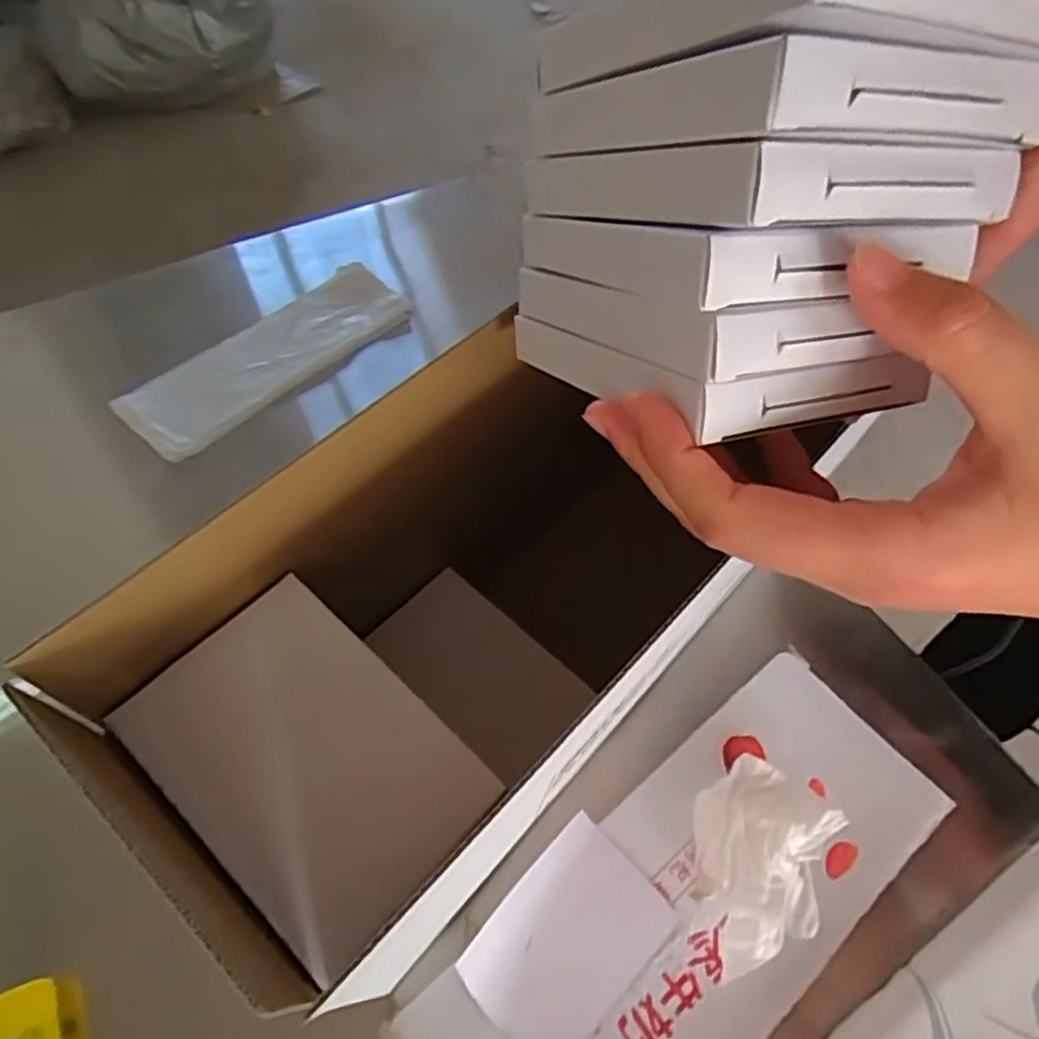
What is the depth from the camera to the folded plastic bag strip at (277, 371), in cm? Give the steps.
Opposite edges: (139, 436), (393, 289)
Physical span parallel to the image plane ≈ 26.2 cm
Span in the image = √((393 - 139)² + (436 - 289)²) = 293 px
Focal length ≈ 720 px
Distance from the camera = focal length × physical span / span in the image = 720 × 26.2 / 293 = 64.4 cm
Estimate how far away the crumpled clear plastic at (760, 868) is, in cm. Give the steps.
Opposite edges: (742, 754), (742, 976)
Physical span parallel to the image plane ≈ 12.5 cm
Span in the image = 976 - 754 = 222 px
Distance from the camera = focal length × physical span / span in the image = 720 × 12.5 / 222 = 40.5 cm
